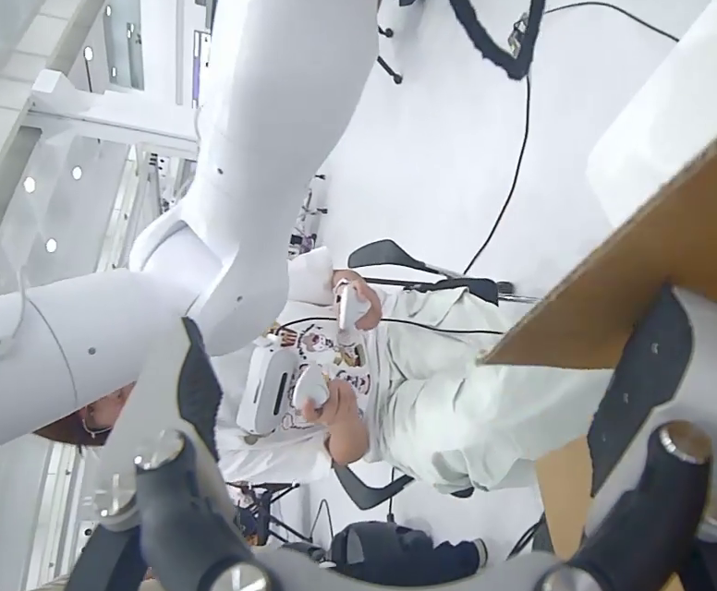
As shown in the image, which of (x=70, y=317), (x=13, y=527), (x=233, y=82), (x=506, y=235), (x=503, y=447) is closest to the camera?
(x=233, y=82)

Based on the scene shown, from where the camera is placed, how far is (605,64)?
3.658 ft

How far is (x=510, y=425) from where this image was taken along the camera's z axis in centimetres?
55.3

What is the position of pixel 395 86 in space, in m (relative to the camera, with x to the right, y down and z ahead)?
(0.200, -1.250, 2.610)

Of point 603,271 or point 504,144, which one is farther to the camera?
point 504,144

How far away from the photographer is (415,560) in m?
1.572

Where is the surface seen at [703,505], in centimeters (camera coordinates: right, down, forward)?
(5.3, 3.3, 6.0)

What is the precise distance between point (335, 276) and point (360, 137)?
2519 millimetres

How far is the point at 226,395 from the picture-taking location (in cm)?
84.1

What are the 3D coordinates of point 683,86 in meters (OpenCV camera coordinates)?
(0.267, -0.176, 0.324)

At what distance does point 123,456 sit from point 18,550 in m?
5.447

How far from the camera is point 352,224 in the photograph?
3.121 meters

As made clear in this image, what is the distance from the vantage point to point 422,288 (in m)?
0.927

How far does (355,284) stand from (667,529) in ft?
2.749

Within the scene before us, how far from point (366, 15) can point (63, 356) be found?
0.284m

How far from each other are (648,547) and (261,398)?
31.41 inches

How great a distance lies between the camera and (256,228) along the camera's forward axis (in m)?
0.336

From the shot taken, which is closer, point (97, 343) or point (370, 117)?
point (97, 343)

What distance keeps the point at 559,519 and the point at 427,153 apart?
210.7 centimetres

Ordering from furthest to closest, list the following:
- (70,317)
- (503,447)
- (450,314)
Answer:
(450,314), (503,447), (70,317)

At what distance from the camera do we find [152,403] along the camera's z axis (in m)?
0.099

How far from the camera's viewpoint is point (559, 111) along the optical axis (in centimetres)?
129.0

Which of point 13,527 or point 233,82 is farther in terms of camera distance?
point 13,527
